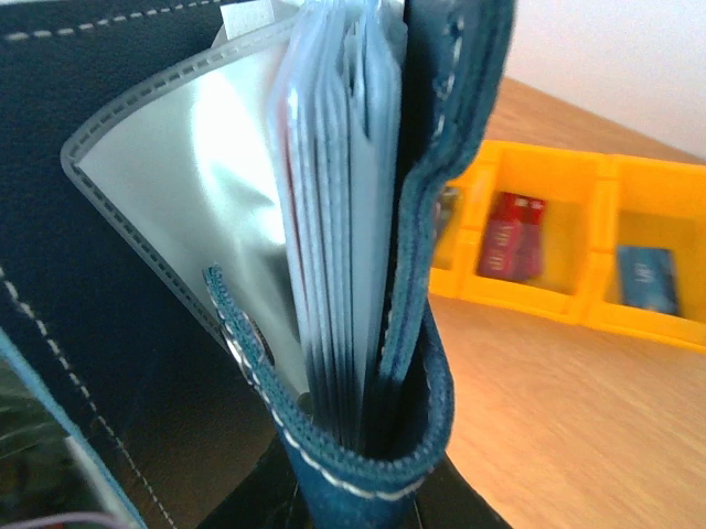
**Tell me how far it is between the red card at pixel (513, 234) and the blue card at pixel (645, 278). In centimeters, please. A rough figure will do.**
Approximately 14 cm.

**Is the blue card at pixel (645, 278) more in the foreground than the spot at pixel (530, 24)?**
yes

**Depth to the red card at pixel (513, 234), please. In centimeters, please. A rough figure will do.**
It's about 50 cm away.

